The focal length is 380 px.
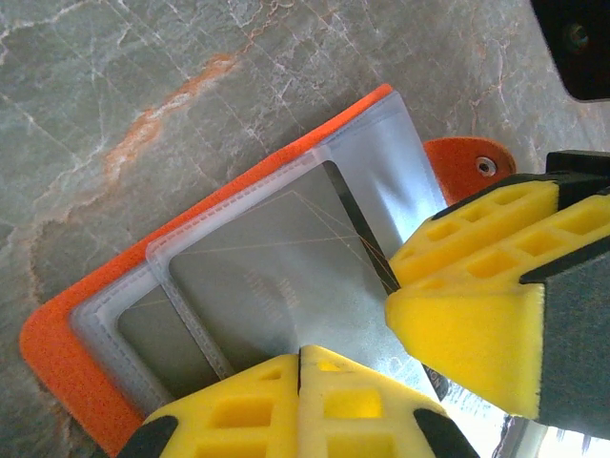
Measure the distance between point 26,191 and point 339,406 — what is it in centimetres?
7.6

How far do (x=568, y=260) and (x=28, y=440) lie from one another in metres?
0.114

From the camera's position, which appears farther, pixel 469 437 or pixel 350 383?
pixel 469 437

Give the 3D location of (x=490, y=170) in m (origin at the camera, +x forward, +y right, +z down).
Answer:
(0.152, 0.077, -0.024)

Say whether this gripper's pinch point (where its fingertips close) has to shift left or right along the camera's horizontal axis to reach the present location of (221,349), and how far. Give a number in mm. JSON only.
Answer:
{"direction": "left", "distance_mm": 20}

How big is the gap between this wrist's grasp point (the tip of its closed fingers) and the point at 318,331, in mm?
15

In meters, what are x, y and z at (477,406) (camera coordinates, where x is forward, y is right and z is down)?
(0.164, 0.079, 0.078)

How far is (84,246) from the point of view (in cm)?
8.1

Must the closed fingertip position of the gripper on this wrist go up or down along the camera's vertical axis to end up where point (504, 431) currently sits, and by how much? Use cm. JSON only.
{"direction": "down", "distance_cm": 6.1}

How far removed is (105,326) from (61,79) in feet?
0.182

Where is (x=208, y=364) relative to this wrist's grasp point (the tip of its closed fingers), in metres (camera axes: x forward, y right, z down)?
(-0.005, -0.023, -0.003)

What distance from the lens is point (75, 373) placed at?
0.075 meters

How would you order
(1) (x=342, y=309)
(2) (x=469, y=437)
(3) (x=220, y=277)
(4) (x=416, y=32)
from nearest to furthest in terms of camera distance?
(3) (x=220, y=277) < (1) (x=342, y=309) < (2) (x=469, y=437) < (4) (x=416, y=32)

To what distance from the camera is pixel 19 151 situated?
0.250 ft

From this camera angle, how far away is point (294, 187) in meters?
0.109

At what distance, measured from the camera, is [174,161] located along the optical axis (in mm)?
97

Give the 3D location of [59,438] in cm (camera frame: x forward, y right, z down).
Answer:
(7.3, -4.7, 4.1)

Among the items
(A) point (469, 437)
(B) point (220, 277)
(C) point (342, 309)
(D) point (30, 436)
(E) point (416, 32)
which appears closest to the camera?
(D) point (30, 436)

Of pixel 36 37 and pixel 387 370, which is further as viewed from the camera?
pixel 387 370

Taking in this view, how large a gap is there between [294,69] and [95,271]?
0.091m

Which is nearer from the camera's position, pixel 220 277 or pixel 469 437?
pixel 220 277

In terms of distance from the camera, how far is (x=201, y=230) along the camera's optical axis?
0.304 ft

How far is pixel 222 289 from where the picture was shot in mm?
92

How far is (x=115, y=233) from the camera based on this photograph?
85 millimetres

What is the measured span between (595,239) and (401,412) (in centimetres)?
6.0

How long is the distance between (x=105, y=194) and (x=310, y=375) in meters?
0.060

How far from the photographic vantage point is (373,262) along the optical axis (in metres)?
0.119
